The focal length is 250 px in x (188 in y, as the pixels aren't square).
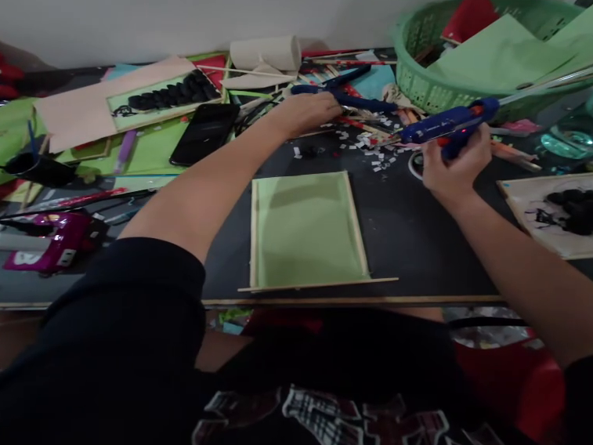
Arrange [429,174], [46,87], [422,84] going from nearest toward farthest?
[429,174] < [422,84] < [46,87]

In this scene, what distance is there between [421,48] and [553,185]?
400 millimetres

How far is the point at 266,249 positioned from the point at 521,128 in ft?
1.512

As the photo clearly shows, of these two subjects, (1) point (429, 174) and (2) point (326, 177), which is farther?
(2) point (326, 177)

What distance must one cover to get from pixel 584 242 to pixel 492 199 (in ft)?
0.405

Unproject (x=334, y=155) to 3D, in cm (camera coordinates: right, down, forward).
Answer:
(6.1, -14.4, 38.4)

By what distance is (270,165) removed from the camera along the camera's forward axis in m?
0.394

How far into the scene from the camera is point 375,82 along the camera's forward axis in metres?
0.417

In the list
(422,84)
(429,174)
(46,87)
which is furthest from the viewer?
(46,87)

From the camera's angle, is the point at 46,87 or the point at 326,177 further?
the point at 46,87

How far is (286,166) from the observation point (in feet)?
1.278

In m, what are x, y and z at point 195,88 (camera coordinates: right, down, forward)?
(-0.192, -0.334, 0.448)

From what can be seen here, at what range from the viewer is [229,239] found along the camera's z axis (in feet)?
1.196

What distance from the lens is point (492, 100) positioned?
20.5 cm

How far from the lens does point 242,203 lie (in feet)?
1.249

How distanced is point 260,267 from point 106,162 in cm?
36.4

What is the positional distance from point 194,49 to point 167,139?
31.9 cm

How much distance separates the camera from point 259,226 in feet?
1.185

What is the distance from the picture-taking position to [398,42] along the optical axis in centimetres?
31.4

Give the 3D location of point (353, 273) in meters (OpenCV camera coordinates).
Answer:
(0.073, 0.082, 0.318)

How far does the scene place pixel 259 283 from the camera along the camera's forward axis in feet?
1.093

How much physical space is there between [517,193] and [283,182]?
1.123ft
